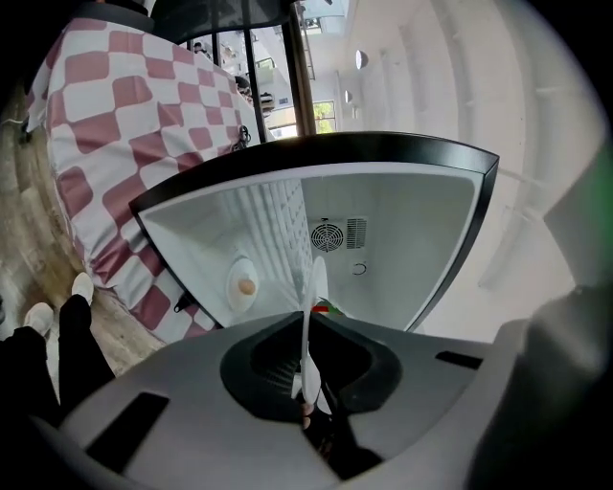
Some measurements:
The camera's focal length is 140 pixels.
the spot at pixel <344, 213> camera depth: 32.1 centimeters
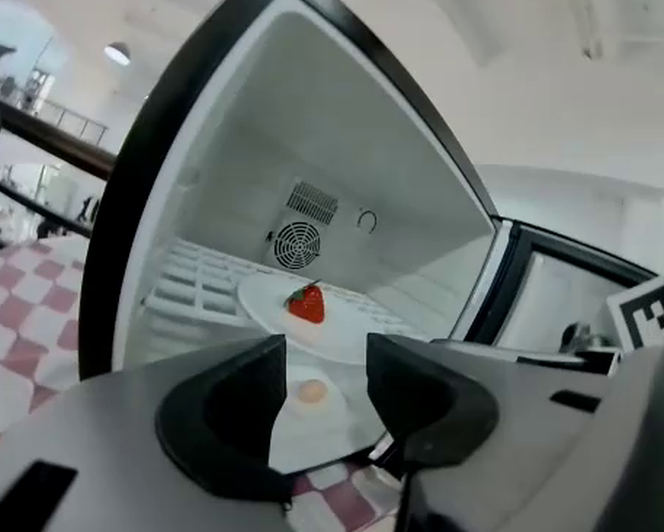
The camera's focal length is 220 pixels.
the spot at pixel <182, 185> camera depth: 10.2 centimeters
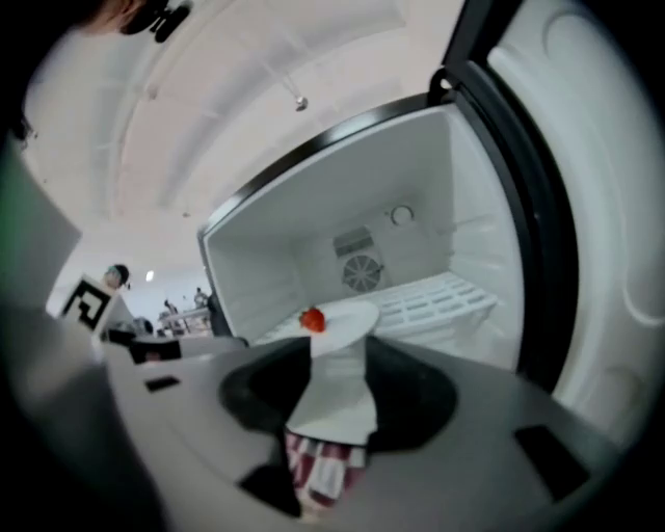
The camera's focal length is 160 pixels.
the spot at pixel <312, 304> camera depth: 39.6 centimeters
